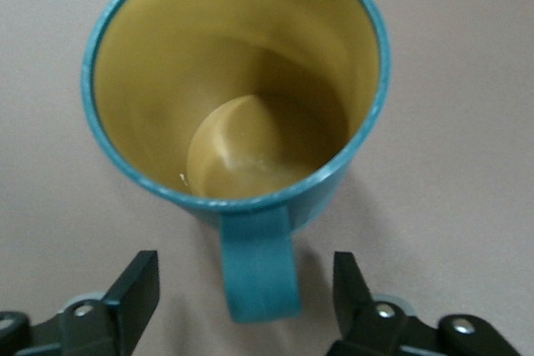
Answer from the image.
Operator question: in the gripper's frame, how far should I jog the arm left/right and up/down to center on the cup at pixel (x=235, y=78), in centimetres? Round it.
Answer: 1 centimetre left, 9 centimetres up.
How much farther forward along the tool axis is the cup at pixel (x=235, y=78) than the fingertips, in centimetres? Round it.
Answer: 3 centimetres forward.
